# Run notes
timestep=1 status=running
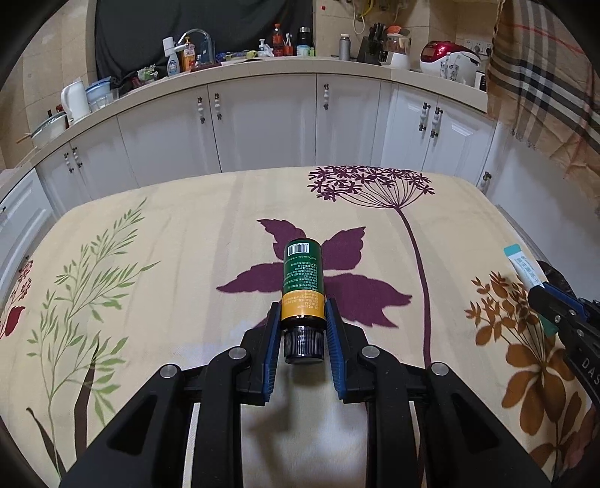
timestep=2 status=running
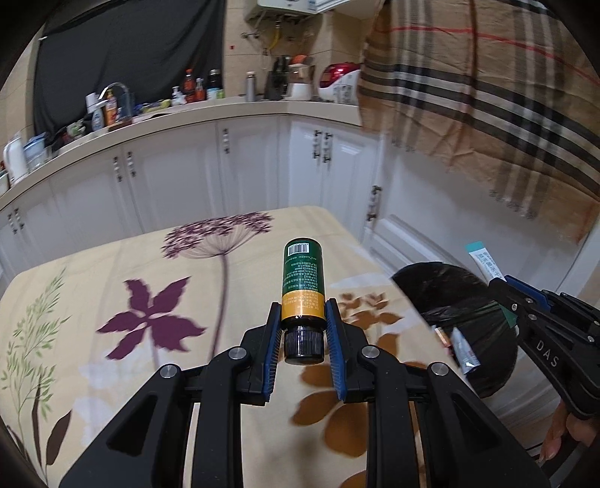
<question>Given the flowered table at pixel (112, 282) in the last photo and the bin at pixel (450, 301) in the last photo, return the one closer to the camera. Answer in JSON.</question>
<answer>{"answer": "flowered table"}</answer>
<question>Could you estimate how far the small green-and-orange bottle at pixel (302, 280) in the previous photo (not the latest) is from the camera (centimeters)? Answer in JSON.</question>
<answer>{"answer_cm": 11.6}</answer>
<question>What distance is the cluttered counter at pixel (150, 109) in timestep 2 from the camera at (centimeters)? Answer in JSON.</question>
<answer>{"answer_cm": 97.3}</answer>
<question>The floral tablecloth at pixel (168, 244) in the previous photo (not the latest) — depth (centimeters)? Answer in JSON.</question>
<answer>{"answer_cm": 19.2}</answer>
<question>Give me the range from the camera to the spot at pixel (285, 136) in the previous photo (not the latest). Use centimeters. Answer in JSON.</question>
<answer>{"answer_cm": 90.0}</answer>
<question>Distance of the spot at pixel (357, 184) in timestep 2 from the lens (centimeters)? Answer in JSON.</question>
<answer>{"answer_cm": 72.0}</answer>
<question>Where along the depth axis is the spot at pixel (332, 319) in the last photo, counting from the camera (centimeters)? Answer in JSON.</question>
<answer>{"answer_cm": 10.0}</answer>
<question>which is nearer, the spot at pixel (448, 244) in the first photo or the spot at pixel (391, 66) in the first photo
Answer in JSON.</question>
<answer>{"answer": "spot at pixel (448, 244) in the first photo"}</answer>
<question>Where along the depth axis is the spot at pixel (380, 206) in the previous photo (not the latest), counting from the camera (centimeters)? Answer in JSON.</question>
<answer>{"answer_cm": 22.7}</answer>
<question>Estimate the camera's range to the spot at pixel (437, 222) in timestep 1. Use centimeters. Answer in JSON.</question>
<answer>{"answer_cm": 21.1}</answer>
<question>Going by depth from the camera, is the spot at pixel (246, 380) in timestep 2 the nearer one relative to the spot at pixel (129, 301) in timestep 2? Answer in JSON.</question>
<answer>{"answer": true}</answer>
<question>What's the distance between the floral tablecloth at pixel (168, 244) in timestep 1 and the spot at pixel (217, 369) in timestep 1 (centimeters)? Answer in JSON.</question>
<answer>{"answer_cm": 16.7}</answer>
